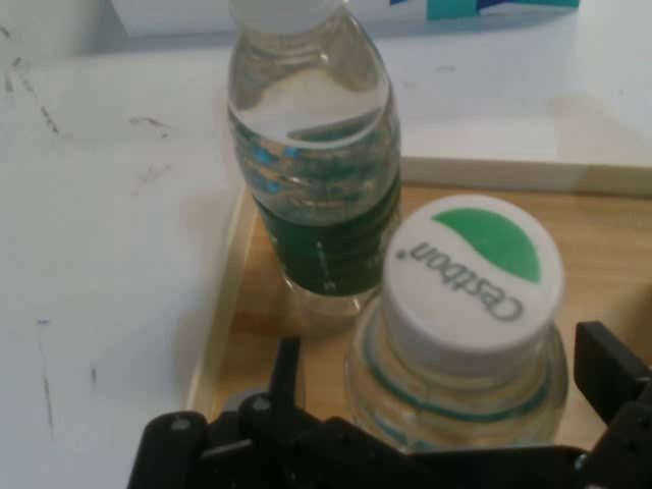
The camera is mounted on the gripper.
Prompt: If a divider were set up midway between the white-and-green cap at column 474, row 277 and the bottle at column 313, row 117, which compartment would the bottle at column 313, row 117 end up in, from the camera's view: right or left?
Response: left

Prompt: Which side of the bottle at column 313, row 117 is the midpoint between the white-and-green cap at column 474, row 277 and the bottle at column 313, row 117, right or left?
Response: right

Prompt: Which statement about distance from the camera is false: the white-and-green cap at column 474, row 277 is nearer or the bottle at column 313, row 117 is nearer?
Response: the bottle is nearer

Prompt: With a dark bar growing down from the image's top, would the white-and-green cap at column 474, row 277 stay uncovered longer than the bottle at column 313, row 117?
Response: yes

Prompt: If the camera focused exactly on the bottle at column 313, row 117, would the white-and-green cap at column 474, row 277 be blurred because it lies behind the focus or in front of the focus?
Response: in front of the focus

